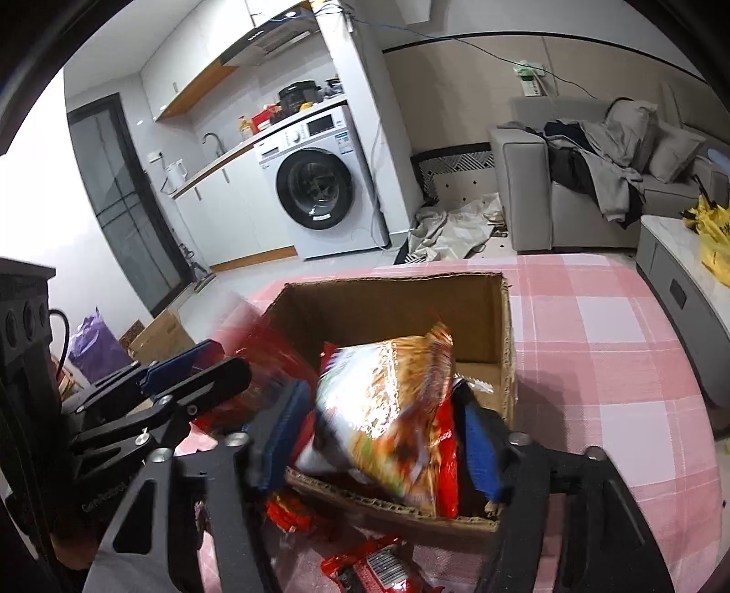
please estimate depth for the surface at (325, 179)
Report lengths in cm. 171.3 centimetres.
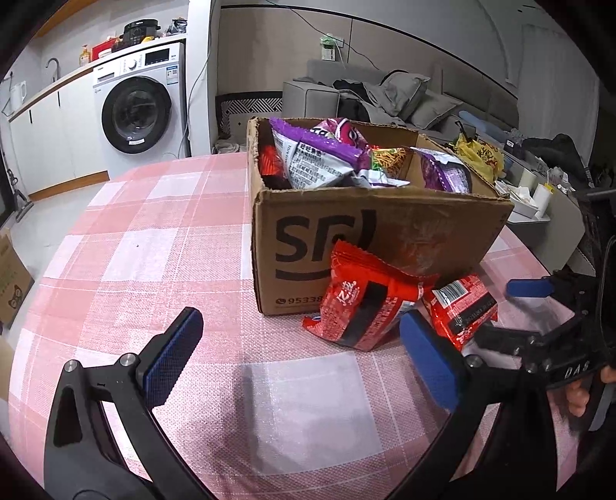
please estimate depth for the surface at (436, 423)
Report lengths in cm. 12.3 centimetres.
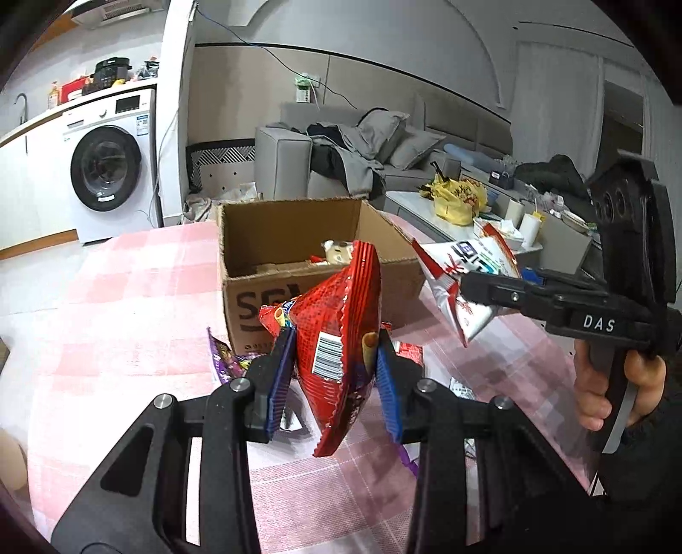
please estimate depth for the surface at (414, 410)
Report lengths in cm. 6.7 centimetres.
